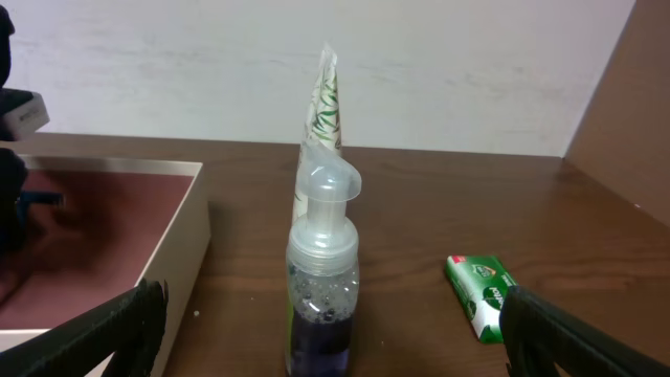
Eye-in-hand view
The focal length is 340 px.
Camera-to-green packet seen at (479,278) range? Use a full sentence.
The distance between the lens and the green packet seen at (479,278) is 0.318 m.
How deep is the bottle seen at (321,250) relative to the fingertips, in the gripper's pointing direction? Use a full sentence.
The bottle seen at (321,250) lies ahead of the gripper tips, along the gripper axis, by 0.081 m.
left/right distance from the fingertips to the bottle seen at (321,250)
Use a full sentence.
The lateral shift required before the jaws line up with the bottle seen at (321,250) is 0.006 m left.
